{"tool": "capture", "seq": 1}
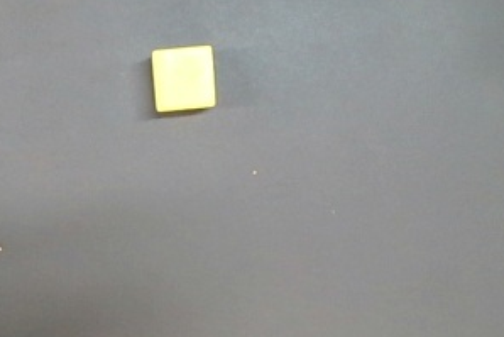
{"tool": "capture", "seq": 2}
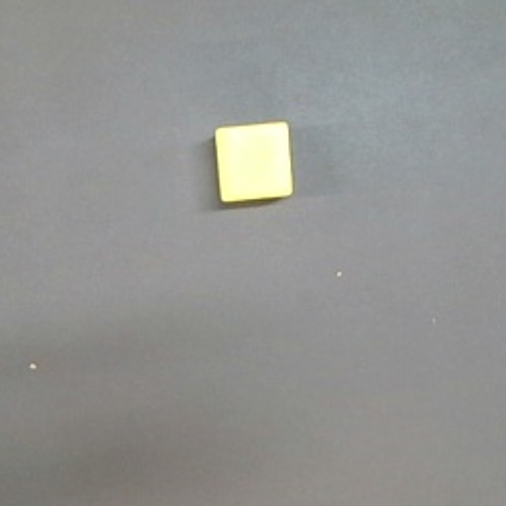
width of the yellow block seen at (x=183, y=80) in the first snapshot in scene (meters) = 0.051
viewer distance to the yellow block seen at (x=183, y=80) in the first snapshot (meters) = 0.531
